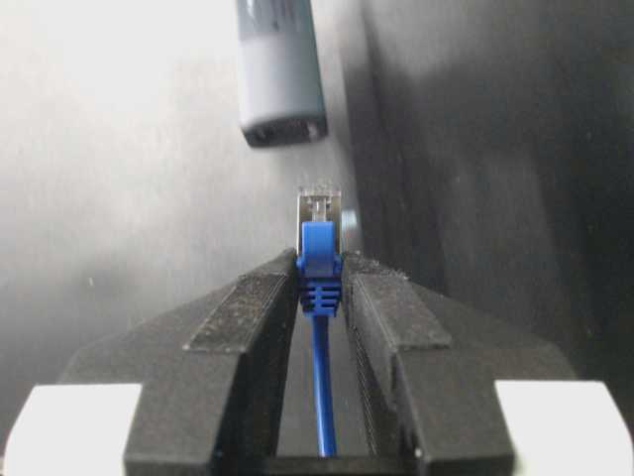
real distance the point at (543, 251) to the point at (524, 264) ... 0.7 centimeters
the point at (524, 264) depth value ... 21.6 centimeters
proximity winner the point at (30, 32) vs the point at (254, 70) ... The point at (254, 70)
